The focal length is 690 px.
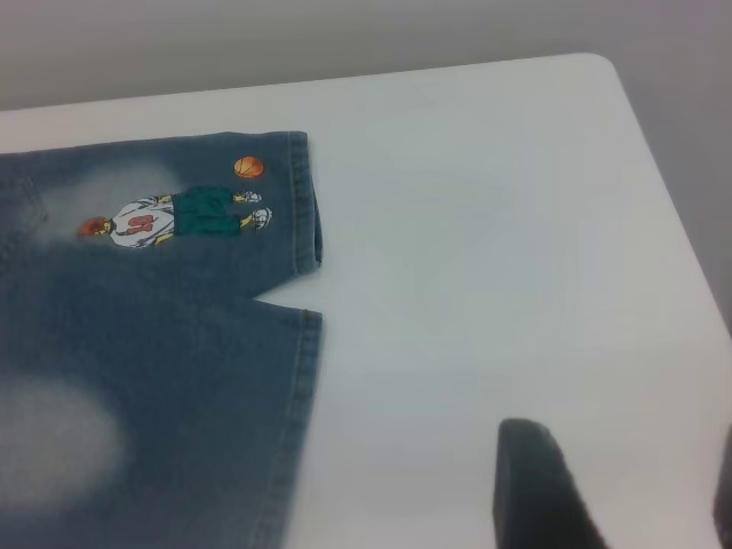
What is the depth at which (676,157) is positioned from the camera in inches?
33.86

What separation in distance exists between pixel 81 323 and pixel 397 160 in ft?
0.996

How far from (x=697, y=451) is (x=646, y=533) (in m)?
0.067

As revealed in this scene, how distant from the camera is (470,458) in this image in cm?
45.1

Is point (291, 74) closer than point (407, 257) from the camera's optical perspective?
No

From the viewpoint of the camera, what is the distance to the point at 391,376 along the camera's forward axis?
0.493m

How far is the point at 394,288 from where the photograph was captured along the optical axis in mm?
544

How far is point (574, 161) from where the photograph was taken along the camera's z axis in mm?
618

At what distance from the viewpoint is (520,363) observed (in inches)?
19.36

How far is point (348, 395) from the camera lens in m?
0.487

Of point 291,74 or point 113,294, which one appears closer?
point 113,294

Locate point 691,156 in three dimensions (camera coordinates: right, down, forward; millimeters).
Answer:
(404, -152, 857)

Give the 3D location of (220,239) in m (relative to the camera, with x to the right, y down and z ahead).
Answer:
(-0.118, -0.035, 0.591)

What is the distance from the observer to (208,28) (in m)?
0.744

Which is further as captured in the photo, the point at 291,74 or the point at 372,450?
the point at 291,74

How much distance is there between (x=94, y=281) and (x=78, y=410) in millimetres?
117

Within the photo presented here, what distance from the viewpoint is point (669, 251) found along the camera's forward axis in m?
0.544

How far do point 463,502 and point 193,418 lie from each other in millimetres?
191

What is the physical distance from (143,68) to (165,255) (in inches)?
11.82

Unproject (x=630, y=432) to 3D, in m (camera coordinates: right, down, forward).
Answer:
(0.174, 0.098, 0.452)

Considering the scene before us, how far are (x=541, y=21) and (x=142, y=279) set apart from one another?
1.633 feet
